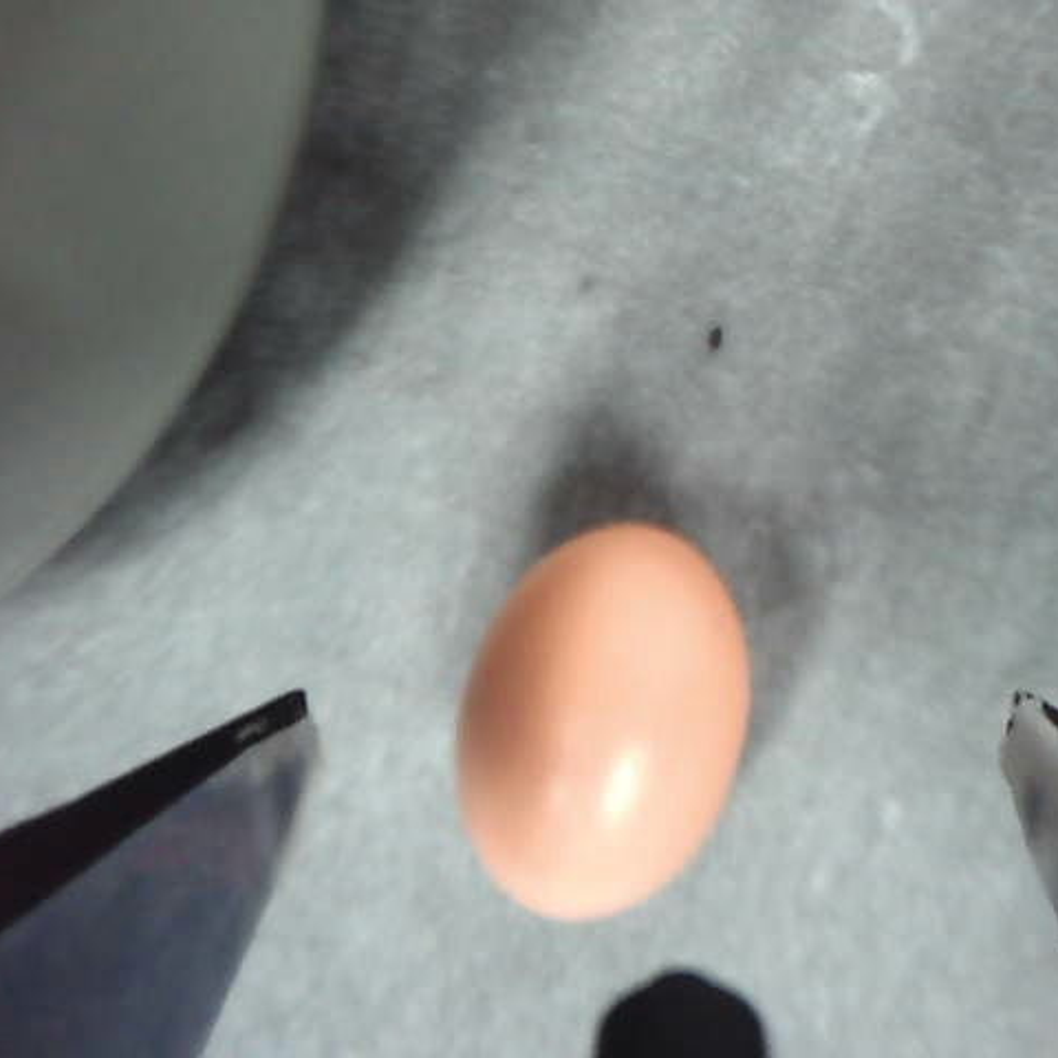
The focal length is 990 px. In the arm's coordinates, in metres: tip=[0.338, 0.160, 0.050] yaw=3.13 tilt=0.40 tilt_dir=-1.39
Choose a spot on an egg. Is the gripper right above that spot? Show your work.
Egg: at (607, 715)
Spot straight below the gripper: (667, 710)
Error right in the picture: about -0.009 m
Error up in the picture: about -0.001 m
Picture right, in the arm's axes = (cos(yaw), sin(yaw)) = (cos(3.13), sin(3.13)) = (-1.000, 0.012)
Picture up, in the arm's axes = (-sin(yaw), cos(yaw)) = (-0.012, -1.000)
Move = error right * picture right + error up * picture up = -0.009 * (-1.000, 0.012) + (-0.001) * (-0.012, -1.000) = (0.009, 0.001) m
Target = tip + move = (0.338, 0.160) + (0.009, 0.001) = (0.347, 0.161) m
Distance to move = sqrt(0.009^2 + 0.001^2) = 0.009 m
Lined up (within 0.02 m)? 0.009 < 0.02, so yes
